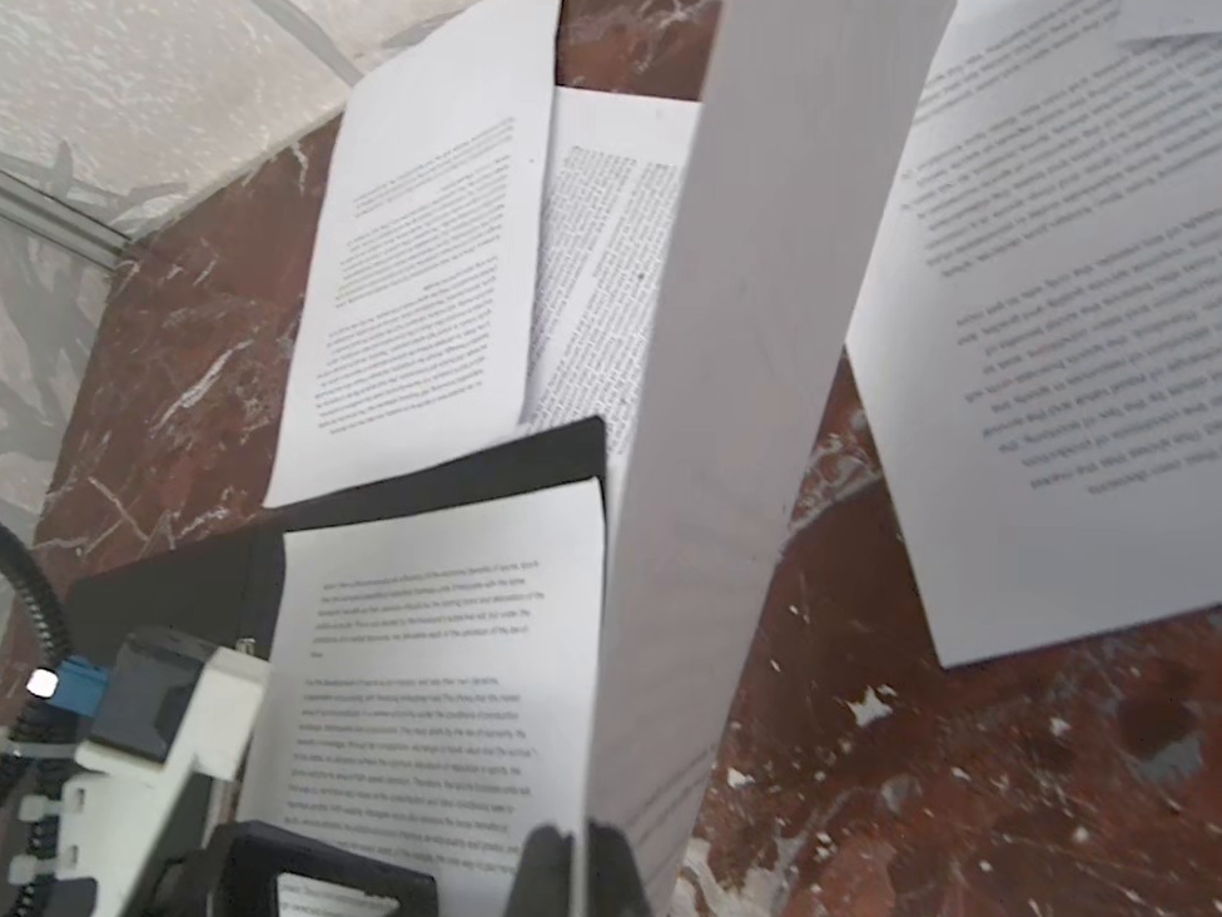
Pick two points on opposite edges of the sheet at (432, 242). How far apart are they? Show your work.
Actual size ≈ 29.8 cm
Edges: (389, 476), (477, 5)
Size in pixels = √((477 - 389)² + (476 - 5)²) = 479 px
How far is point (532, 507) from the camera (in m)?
0.375
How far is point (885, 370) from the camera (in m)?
0.299
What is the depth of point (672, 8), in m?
0.440
